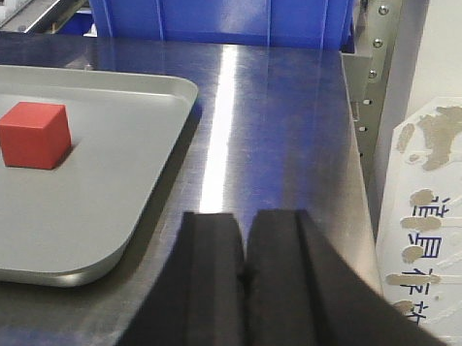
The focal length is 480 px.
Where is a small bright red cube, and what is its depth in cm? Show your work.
Location: (34, 130)
Edge pixels: (33, 102), (33, 167)
Apparent size = 167 − 102 = 65 px
Actual size ≈ 4.7 cm
Distance = focal length × actual size / apparent size = 480 × 4.7 / 65 = 34.7 cm
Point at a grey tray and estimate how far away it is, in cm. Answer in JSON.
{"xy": [55, 227], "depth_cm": 29.4}
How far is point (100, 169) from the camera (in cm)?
34.5
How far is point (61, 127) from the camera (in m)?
0.348
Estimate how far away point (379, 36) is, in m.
0.690
